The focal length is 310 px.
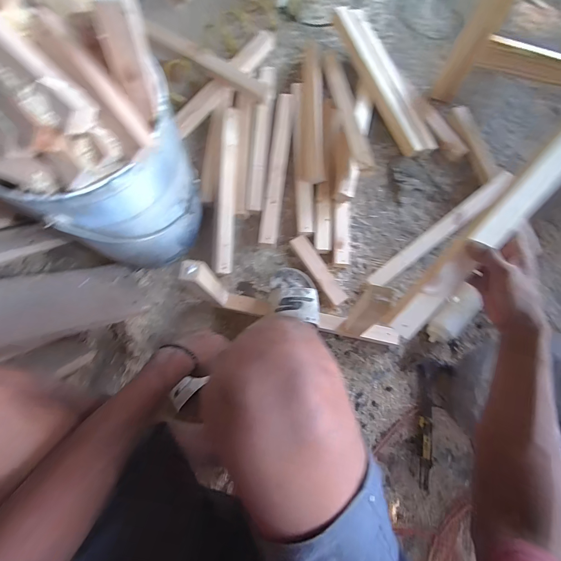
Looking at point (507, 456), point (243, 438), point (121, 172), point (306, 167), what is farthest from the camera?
point (306, 167)

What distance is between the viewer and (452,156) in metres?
0.811

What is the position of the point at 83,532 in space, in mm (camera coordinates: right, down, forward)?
(-184, 234, 285)

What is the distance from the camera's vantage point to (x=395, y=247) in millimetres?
780

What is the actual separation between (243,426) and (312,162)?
0.706m

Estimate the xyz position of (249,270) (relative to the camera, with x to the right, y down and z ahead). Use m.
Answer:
(-0.077, -0.026, 0.756)

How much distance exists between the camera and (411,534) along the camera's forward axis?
0.637 m

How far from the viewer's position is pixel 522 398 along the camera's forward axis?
353 mm

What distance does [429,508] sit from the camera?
0.639 m

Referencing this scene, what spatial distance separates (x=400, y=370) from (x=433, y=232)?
1.083 feet

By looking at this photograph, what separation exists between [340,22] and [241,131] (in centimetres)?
39.1

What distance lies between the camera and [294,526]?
7.91 inches

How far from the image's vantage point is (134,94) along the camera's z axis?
1.296 ft

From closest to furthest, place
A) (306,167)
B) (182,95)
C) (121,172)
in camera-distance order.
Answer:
(121,172) → (306,167) → (182,95)

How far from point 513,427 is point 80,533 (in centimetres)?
45.6

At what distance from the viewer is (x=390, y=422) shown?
682mm

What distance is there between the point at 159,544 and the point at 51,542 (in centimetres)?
11.7

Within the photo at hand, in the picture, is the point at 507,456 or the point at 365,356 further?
the point at 365,356

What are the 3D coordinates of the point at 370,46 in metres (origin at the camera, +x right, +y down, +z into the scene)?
(0.238, -0.621, 0.812)

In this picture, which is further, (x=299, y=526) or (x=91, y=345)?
(x=91, y=345)

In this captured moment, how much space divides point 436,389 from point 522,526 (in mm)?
390

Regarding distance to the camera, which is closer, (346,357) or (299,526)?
(299,526)

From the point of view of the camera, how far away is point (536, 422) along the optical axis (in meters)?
0.344
